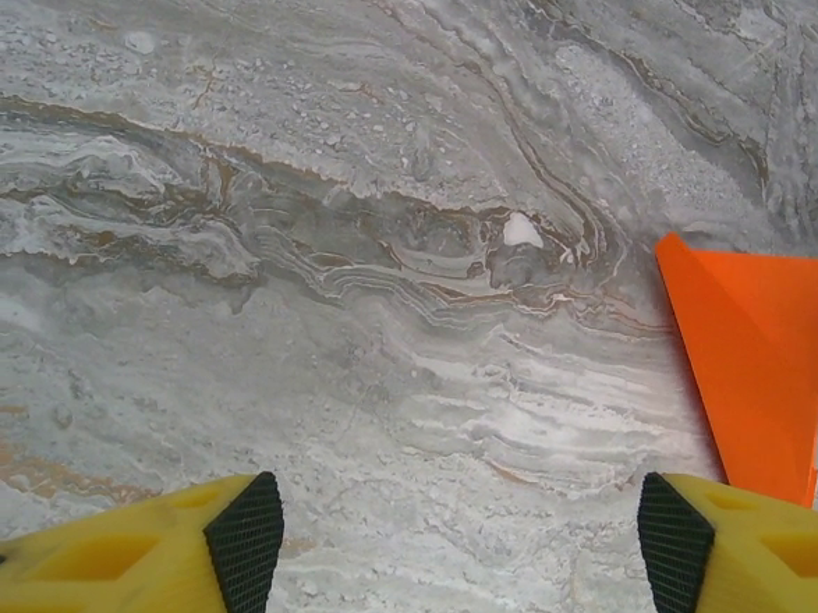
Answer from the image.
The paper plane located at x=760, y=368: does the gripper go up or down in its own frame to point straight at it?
down
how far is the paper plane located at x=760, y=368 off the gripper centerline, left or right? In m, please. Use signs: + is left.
-0.145
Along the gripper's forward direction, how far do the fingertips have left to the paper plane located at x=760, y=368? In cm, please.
15.4
